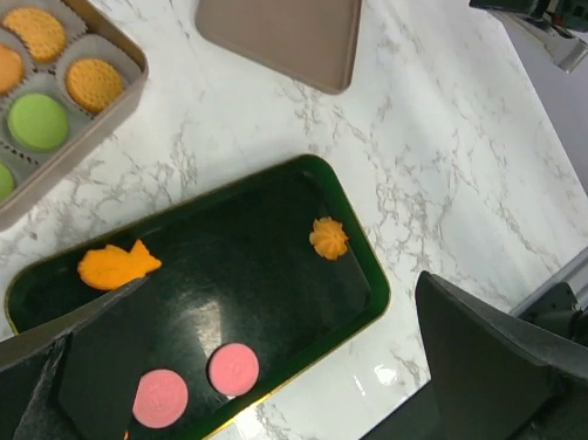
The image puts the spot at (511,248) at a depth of 0.606 meters.
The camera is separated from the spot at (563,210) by 0.681 meters.
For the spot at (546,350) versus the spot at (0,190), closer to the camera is the spot at (546,350).
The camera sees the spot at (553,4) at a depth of 0.377 meters.
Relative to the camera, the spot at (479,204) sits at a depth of 0.599 meters.
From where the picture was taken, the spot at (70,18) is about 0.388 meters away.
